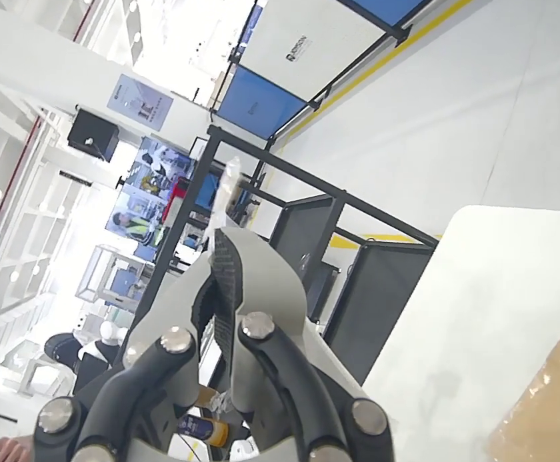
Tell me the depth offset from the spot at pixel column 552, row 228 to the spot at pixel column 337, row 56. In centimeters, please. Tell me briefly.
Approximately 204 cm.
What distance separates the spot at pixel column 397, row 426 from the camera? In centimeters, please. Tell me briefly.
I'd say 57 cm.
Checking: how far is the spot at pixel column 289, row 257 from my camera right now? In centimeters, please. Tell me briefly.
It's roughly 93 cm from the lens.
